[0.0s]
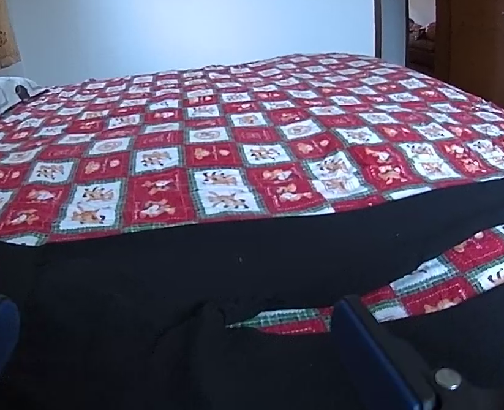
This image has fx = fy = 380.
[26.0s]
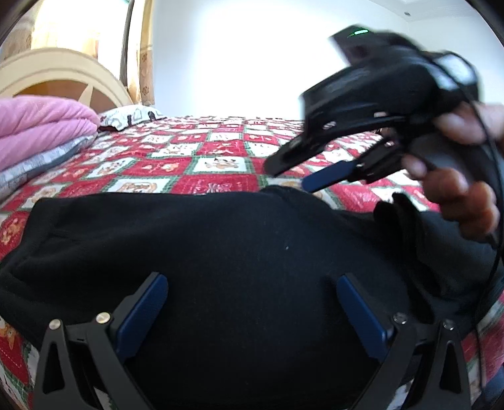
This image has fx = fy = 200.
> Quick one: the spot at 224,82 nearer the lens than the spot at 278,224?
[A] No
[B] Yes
[A]
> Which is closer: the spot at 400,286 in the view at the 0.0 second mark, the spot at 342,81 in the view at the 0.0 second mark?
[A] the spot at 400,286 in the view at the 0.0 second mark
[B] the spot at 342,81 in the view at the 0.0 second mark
[A]
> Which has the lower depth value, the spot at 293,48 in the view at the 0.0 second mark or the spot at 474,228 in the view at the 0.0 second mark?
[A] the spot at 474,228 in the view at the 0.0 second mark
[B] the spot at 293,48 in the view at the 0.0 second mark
[A]
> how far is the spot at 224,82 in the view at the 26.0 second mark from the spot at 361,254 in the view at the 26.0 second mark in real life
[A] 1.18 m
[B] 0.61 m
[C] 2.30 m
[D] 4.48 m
[C]
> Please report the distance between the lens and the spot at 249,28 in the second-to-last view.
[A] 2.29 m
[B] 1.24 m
[A]
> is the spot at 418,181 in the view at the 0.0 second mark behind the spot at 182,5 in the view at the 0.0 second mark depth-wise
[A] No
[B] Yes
[A]
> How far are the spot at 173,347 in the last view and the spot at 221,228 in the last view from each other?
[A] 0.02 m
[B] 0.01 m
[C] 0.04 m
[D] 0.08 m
[D]
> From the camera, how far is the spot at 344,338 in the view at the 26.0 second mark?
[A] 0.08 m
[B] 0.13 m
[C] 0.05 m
[A]
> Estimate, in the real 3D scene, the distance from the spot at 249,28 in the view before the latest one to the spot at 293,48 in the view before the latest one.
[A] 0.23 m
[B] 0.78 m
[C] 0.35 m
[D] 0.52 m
[C]
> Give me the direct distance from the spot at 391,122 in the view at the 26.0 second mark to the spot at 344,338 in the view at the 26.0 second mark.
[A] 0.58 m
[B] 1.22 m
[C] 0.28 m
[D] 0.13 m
[D]
